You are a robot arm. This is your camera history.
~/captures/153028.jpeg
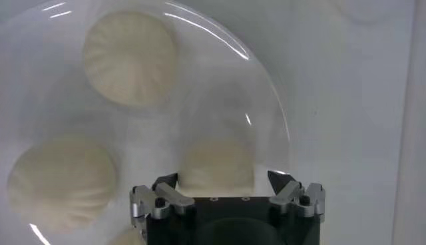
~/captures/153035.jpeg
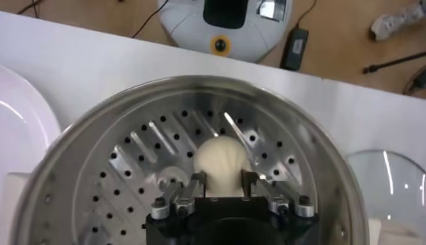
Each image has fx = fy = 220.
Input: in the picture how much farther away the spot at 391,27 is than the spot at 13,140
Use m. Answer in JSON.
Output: {"answer_m": 0.788}
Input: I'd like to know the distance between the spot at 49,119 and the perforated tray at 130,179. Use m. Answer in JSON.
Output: {"answer_m": 0.217}
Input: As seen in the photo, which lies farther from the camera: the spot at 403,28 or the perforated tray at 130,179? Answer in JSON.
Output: {"answer": "spot at 403,28"}
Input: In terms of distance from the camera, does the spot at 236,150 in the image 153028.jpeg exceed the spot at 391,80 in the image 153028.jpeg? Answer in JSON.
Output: {"answer": false}
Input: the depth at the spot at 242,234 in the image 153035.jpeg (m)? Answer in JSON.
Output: {"answer_m": 0.124}
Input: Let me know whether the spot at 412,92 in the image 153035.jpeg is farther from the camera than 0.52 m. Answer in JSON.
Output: {"answer": true}
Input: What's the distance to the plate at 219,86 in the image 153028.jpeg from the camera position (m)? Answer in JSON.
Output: {"answer_m": 0.230}
